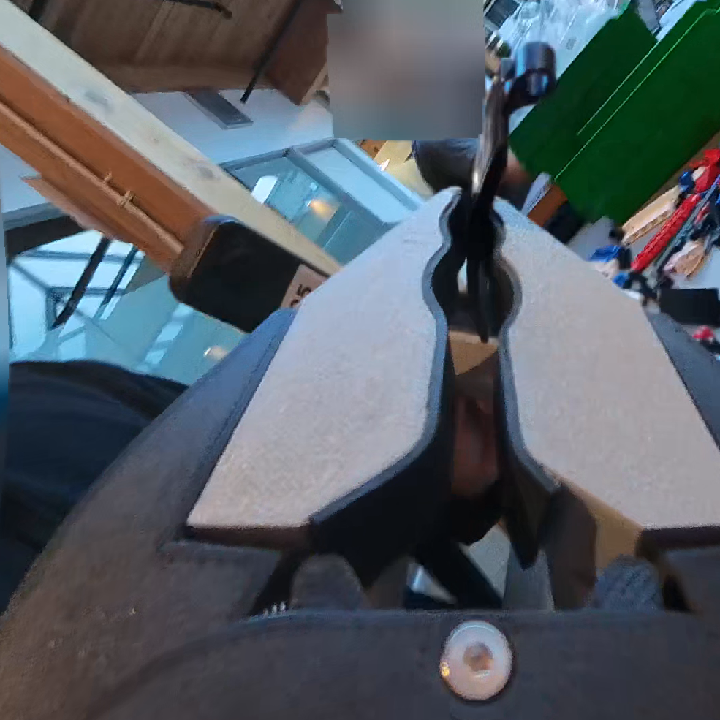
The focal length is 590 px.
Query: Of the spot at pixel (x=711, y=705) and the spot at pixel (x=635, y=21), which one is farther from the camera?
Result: spot at pixel (x=635, y=21)
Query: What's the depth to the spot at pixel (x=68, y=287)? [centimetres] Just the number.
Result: 459.1
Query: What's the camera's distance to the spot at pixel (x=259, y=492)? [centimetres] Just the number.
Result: 7.5
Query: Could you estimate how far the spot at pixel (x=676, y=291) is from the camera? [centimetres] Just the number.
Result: 36.4
